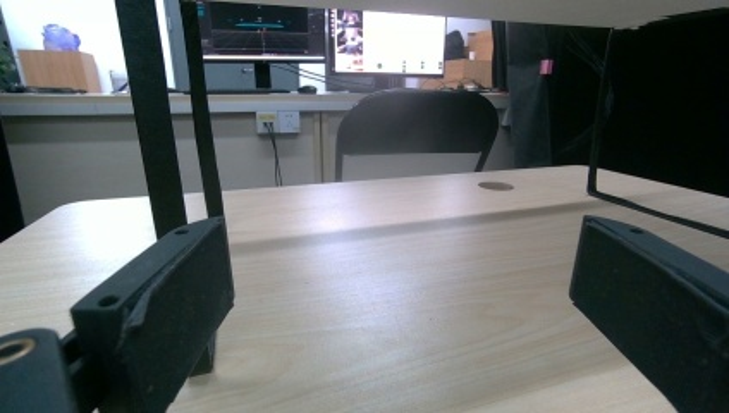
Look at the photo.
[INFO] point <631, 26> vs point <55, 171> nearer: point <631, 26>
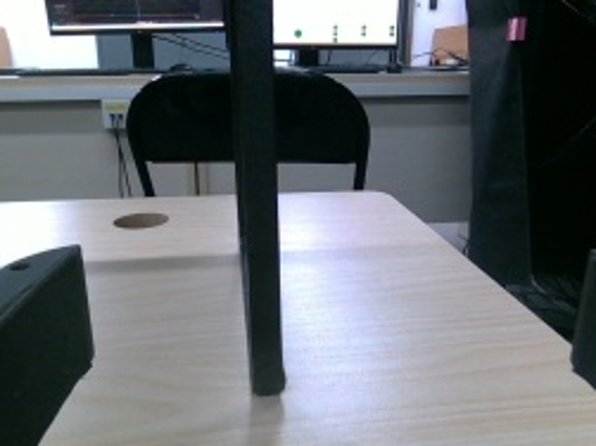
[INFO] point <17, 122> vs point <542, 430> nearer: point <542, 430>
